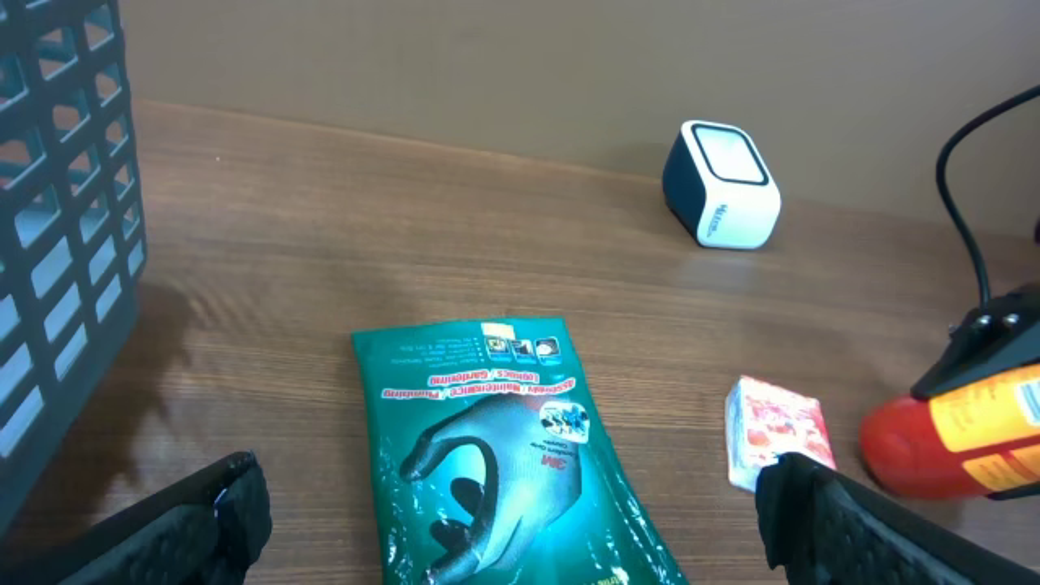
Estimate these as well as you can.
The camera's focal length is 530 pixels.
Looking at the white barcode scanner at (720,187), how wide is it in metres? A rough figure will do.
0.11
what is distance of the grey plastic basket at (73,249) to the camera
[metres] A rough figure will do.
0.21
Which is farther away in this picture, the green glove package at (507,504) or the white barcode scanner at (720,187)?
white barcode scanner
